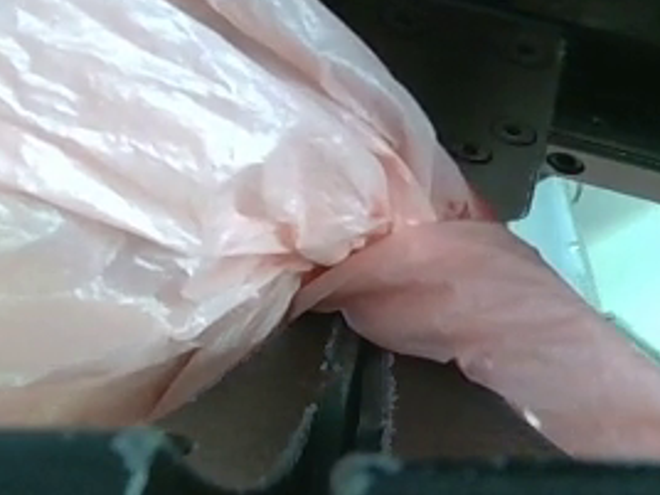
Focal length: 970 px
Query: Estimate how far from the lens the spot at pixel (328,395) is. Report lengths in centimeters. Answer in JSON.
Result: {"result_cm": 9.0}
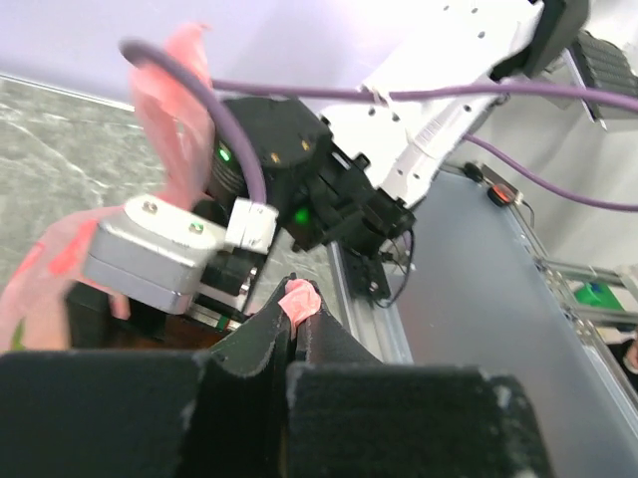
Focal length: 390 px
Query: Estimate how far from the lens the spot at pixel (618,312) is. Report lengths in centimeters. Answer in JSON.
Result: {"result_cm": 83.9}
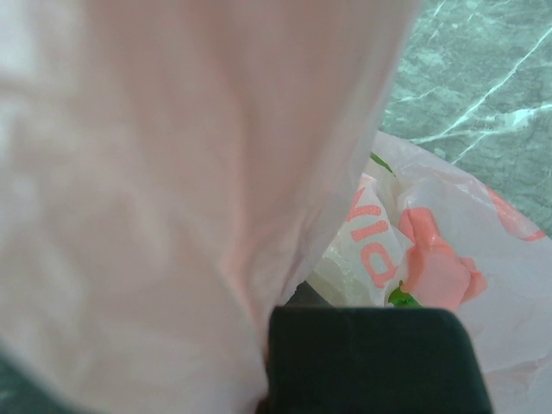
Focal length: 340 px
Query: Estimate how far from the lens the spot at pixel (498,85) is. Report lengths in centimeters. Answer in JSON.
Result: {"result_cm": 23.9}
